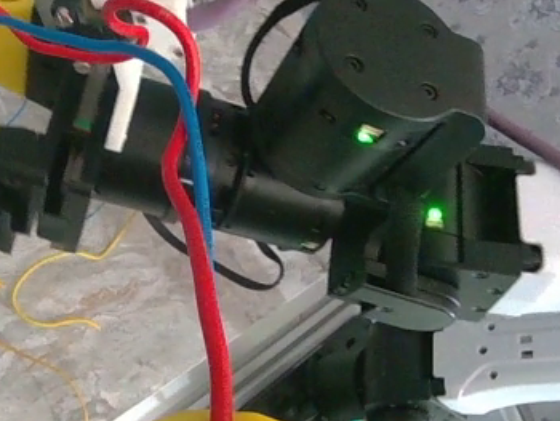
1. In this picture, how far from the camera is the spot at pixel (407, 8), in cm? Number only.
22.1
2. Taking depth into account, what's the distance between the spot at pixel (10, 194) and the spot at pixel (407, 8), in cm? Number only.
15.5
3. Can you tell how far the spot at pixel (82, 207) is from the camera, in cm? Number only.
22.2
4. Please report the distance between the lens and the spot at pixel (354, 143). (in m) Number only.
0.212
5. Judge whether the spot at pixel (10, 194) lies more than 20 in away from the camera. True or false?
false
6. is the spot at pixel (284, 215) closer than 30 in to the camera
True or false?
true
